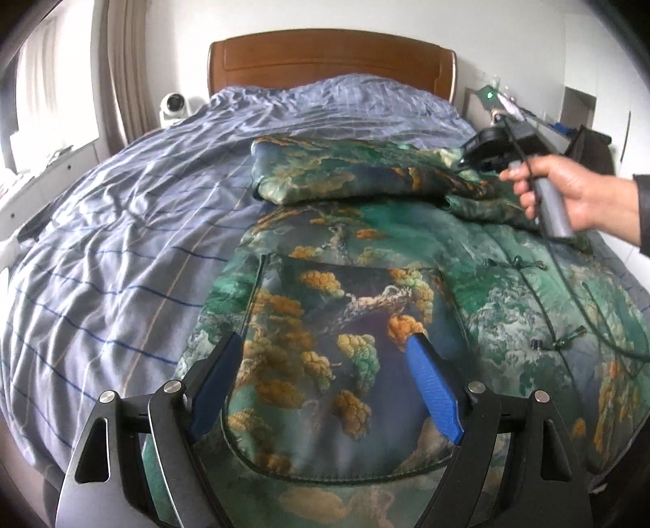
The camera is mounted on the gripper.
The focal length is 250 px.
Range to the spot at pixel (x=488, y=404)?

57 millimeters

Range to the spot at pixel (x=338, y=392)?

113 millimeters

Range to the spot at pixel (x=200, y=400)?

65 millimeters

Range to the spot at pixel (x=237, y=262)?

182 millimeters

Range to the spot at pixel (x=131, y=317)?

154 millimeters

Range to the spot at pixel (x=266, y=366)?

120 millimeters

